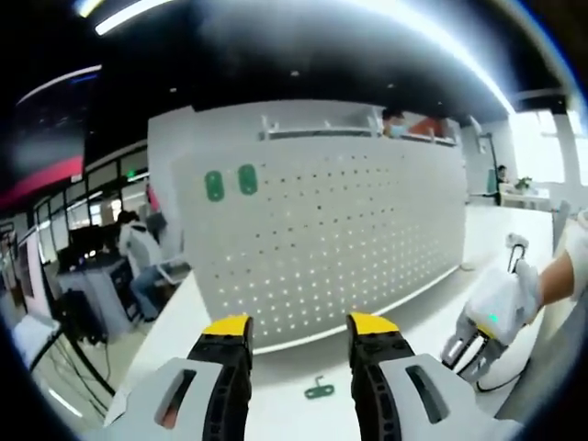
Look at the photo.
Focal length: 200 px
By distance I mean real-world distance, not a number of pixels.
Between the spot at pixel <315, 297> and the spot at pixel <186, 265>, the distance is 1881 mm.
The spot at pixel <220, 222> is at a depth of 275 mm.
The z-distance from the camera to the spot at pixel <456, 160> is 407 mm.
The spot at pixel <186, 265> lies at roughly 1766 mm from the camera.
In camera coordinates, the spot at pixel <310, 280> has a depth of 323 mm.
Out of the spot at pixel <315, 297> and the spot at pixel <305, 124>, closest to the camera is the spot at pixel <315, 297>.
